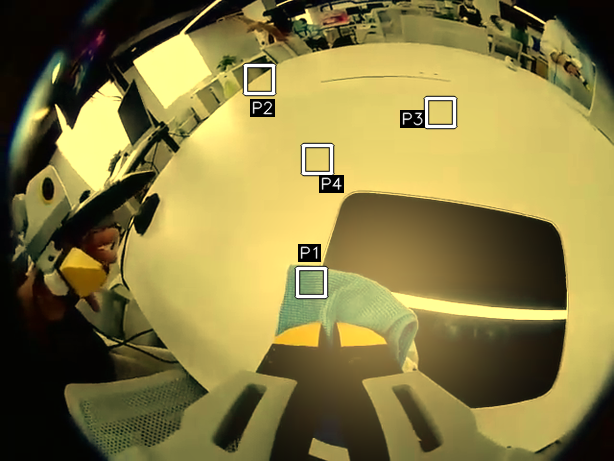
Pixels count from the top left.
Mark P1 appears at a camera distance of 12.3 centimeters.
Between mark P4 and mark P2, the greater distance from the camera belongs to mark P2.
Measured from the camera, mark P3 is 21.4 centimeters away.
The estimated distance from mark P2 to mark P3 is 82.0 centimeters.
